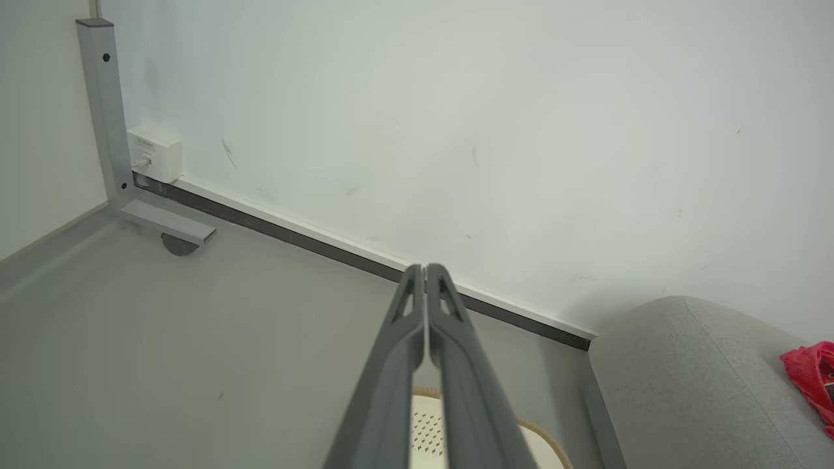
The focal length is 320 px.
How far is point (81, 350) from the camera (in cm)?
44.9
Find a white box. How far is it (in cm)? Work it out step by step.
Pixel: (154, 142)
Edge pixels: (154, 126), (156, 179)
Span in the image = sqrt((156 - 154)^2 + (179 - 126)^2) = 53 px
Physical span ≈ 10.8 cm
Distance from the camera = focal length * physical span / span in the image = 320 * 10.8 / 53 = 65.2 cm
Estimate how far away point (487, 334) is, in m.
0.78
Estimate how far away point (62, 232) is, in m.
0.51
